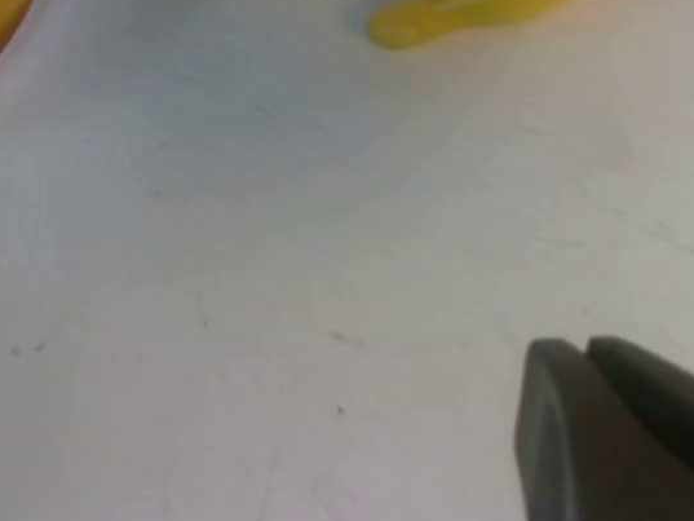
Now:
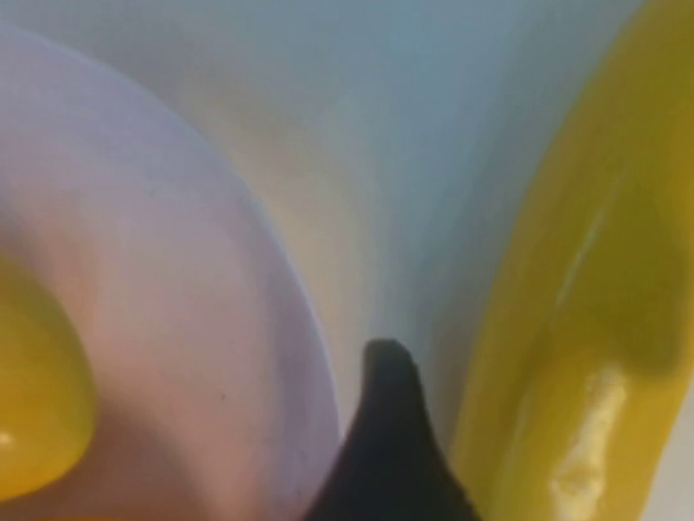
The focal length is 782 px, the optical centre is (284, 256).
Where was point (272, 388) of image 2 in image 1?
out of view
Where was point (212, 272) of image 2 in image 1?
out of view
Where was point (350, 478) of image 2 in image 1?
on the gripper
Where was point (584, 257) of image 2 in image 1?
out of view
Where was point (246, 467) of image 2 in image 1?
out of view
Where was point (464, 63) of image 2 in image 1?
out of view
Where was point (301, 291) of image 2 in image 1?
out of view
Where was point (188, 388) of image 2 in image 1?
out of view
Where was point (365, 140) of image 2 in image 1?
out of view
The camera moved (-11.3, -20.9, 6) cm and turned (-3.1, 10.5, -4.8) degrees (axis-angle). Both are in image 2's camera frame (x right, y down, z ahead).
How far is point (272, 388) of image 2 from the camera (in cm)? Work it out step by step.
Same point in image 1: out of view, so can't triangulate
Depth: about 19.0 cm
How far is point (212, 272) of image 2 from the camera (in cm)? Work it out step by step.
Same point in image 1: out of view, so can't triangulate
Depth: about 18.9 cm
